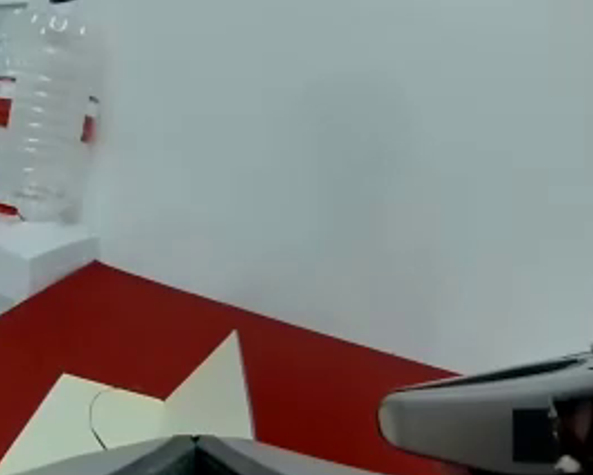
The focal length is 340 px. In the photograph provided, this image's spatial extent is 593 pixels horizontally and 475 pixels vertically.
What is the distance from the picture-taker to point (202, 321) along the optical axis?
67.9 cm

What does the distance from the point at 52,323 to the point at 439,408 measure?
56.6 centimetres

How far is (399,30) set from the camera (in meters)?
0.770

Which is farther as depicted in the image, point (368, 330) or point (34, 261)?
point (368, 330)

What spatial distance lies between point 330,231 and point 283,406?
16.96 inches

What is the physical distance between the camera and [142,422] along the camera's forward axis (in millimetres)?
333

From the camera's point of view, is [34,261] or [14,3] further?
[14,3]

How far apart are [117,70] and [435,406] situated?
0.890m

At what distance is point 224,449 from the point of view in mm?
89

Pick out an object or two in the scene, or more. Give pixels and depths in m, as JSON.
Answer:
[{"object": "notebook", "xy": [110, 406], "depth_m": 0.333}]

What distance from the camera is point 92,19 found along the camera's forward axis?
0.681m

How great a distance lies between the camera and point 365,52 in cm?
76.9

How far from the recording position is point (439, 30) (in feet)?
2.558

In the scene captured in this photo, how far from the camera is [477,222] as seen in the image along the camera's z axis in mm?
851

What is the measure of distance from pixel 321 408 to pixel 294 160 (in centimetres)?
52.5

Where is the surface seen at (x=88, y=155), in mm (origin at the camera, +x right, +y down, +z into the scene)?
(-473, -207, 684)

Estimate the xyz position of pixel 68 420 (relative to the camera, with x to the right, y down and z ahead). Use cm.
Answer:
(-24.3, 20.4, 28.2)
